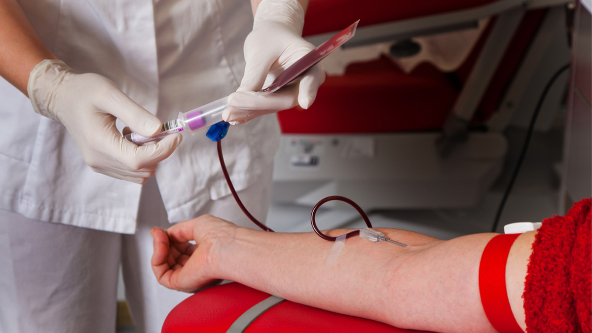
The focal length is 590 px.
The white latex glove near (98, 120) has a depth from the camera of 593 mm.
